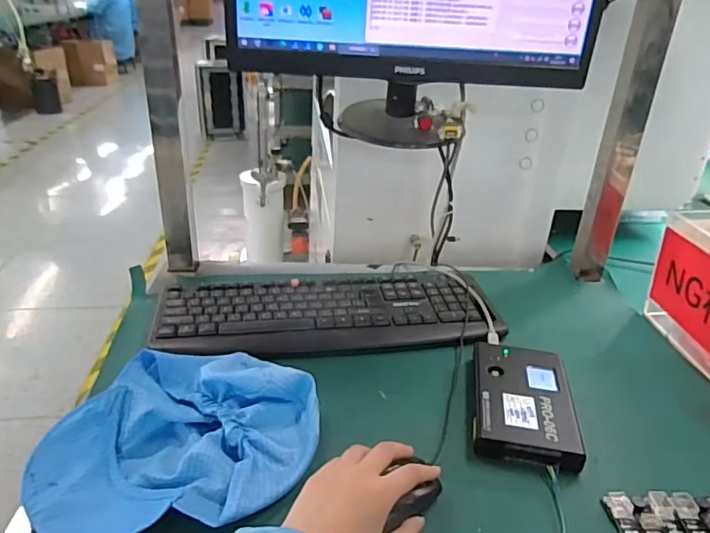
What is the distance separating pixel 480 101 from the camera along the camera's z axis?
89.9 cm

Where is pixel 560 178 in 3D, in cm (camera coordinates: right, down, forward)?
(36.3, -15.6, 96.1)

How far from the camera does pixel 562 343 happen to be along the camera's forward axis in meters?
0.705

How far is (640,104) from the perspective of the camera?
73.3 cm

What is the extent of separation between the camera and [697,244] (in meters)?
0.675

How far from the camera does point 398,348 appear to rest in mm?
665

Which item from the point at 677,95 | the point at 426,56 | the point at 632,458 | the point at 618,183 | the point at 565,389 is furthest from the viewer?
the point at 677,95

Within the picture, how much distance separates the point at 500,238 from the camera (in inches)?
39.55

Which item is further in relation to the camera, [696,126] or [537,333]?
[696,126]

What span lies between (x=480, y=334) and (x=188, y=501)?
1.275 ft

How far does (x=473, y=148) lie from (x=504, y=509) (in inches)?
24.65

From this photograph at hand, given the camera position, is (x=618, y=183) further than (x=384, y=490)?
Yes

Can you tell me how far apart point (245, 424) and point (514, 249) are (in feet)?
2.185

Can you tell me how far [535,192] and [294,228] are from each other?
1313 mm

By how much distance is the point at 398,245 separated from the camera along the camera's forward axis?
0.988 metres

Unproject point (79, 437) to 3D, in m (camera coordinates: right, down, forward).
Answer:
(-0.249, 0.154, 0.487)

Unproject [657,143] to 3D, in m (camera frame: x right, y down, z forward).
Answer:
(0.557, -0.226, 0.999)

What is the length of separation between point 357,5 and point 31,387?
1503 millimetres

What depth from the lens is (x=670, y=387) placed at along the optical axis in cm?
64.3

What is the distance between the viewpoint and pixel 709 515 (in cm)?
46.7

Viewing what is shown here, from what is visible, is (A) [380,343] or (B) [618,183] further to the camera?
(B) [618,183]

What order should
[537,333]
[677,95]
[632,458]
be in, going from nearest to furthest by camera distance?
[632,458] < [537,333] < [677,95]

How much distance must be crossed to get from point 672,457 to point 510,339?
22.9 centimetres
